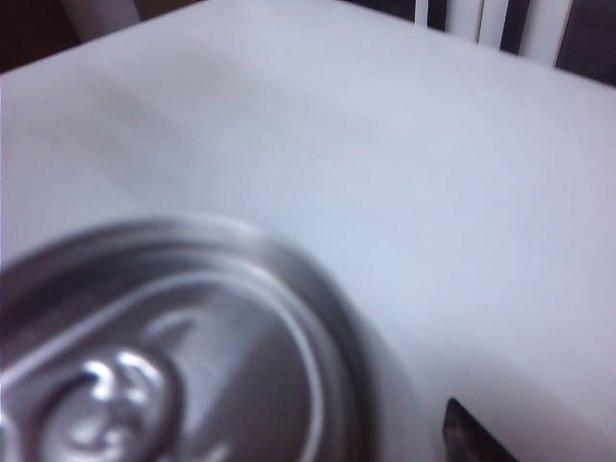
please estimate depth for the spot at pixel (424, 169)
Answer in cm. It's roughly 24.1 cm from the lens.
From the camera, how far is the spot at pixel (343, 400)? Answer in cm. I'd estimate 15.7 cm.
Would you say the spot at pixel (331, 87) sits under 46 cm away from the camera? Yes
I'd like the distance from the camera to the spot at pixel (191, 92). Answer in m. I'd estimate 0.336 m.
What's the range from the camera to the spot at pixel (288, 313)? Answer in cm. Estimated at 18.6 cm.
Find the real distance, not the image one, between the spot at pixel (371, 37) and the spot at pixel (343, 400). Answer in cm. roughly 30.9 cm
